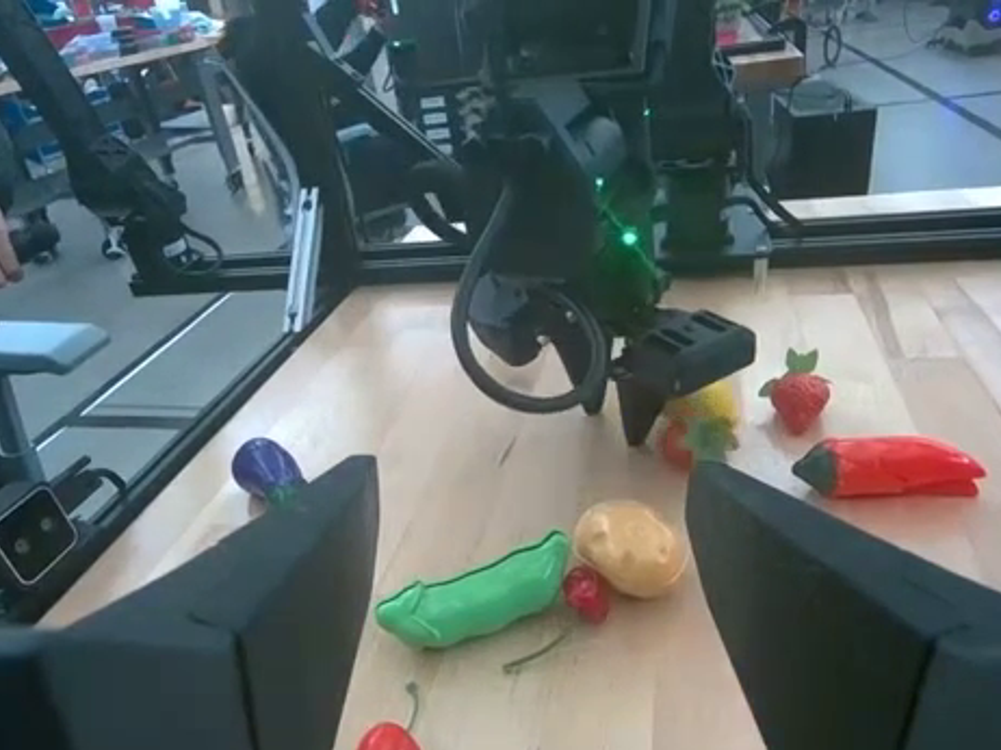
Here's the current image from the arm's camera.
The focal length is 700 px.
Prompt: The length of the tan potato is what? Answer in a sentence.
Response: Along its longest axis, the tan potato measures 5.5 cm.

Prompt: Tell me how wide the tan potato is. Answer in a sentence.
Response: The real width of the tan potato is roughly 3.9 cm.

Prompt: Need depth of the tan potato from the camera. Answer in a sentence.
Response: From the lens, the tan potato is about 32.0 cm away.

Prompt: Give me the depth of the pea pod. Answer in a sentence.
Response: Along the camera's viewing axis, the pea pod is 31.9 cm out.

